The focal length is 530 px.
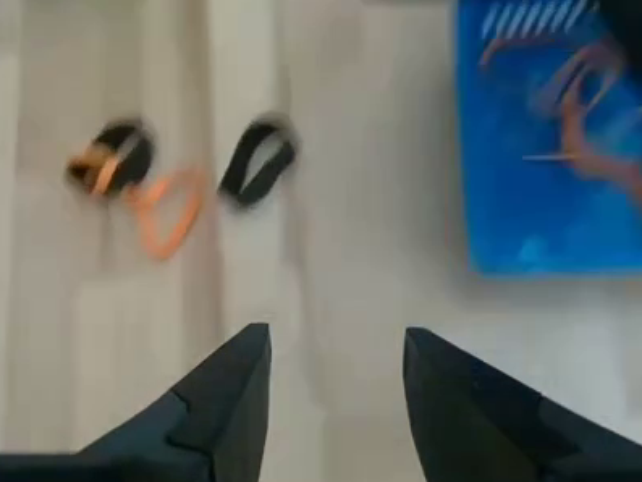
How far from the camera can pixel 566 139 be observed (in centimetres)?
26.7

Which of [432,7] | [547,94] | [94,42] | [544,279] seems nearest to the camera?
[544,279]

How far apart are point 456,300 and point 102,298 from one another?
198 mm

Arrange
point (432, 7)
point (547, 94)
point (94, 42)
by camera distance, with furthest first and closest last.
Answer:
1. point (94, 42)
2. point (432, 7)
3. point (547, 94)

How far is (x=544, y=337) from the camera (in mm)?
254

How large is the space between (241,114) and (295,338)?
0.137 meters

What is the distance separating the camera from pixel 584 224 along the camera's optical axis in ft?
0.857

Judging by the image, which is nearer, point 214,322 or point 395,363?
point 395,363

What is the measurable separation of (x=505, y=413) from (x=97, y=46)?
0.360 meters

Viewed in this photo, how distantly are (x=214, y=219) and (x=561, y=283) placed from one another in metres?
0.185

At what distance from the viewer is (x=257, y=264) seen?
0.942 feet

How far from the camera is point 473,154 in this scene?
0.222m

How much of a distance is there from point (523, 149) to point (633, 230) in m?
0.064

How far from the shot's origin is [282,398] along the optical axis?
26.7cm

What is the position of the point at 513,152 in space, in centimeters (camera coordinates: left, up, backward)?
(-9.8, 4.5, -27.6)

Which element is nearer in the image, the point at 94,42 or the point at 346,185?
the point at 346,185

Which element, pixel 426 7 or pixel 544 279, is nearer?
pixel 544 279

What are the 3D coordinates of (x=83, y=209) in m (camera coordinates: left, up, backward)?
(0.147, 0.019, -0.316)

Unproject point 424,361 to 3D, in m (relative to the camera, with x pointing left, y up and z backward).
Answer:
(-0.018, -0.021, -0.091)

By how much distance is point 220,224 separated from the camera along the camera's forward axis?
297mm

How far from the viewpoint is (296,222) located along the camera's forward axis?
0.290m

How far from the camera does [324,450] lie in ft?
0.843

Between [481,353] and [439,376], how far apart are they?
0.184 metres
